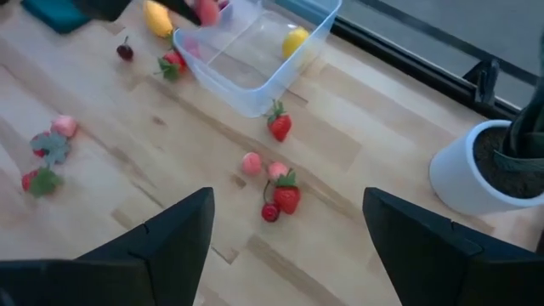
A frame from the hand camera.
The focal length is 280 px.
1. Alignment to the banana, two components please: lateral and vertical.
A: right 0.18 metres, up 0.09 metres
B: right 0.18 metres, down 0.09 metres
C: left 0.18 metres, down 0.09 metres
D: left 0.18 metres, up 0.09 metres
D
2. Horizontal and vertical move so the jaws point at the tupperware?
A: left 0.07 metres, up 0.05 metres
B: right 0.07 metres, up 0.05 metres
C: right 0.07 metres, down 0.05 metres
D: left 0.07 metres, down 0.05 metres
A
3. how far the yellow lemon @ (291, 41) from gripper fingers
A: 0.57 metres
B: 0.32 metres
B
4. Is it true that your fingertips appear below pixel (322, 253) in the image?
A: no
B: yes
A
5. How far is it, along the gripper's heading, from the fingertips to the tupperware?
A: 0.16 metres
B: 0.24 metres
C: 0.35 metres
C
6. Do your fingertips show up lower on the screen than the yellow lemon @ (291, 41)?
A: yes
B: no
A
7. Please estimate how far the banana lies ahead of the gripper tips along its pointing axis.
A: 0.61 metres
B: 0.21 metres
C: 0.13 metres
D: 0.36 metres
D
